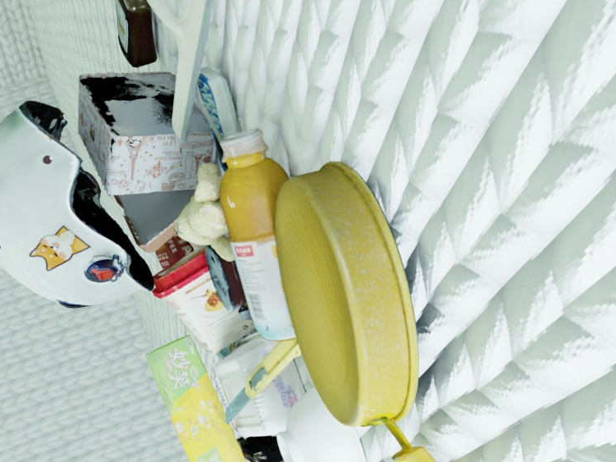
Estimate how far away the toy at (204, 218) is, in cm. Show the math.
Opposite edges: (210, 162), (225, 260)
Actual size across the view ≈ 10.1 cm
Size in pixels = sqrt((225 - 210)^2 + (260 - 162)^2) = 99 px
Focal length ≈ 750 px
Depth = focal length * actual size / size in pixels = 750 * 10.1 / 99 = 76.5 cm
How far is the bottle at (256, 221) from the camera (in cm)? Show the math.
Opposite edges: (256, 129), (267, 339)
Actual size across the view ≈ 19.0 cm
Size in pixels = sqrt((267 - 256)^2 + (339 - 129)^2) = 210 px
Depth = focal length * actual size / size in pixels = 750 * 19.0 / 210 = 67.9 cm
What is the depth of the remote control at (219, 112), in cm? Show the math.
Opposite edges: (198, 78), (224, 168)
Actual size across the view ≈ 9.7 cm
Size in pixels = sqrt((224 - 198)^2 + (168 - 78)^2) = 94 px
Depth = focal length * actual size / size in pixels = 750 * 9.7 / 94 = 77.4 cm
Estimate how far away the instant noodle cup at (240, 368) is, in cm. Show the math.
Opposite edges: (259, 335), (258, 436)
Actual size across the view ≈ 12.8 cm
Size in pixels = sqrt((259 - 258)^2 + (436 - 335)^2) = 101 px
Depth = focal length * actual size / size in pixels = 750 * 12.8 / 101 = 95.0 cm
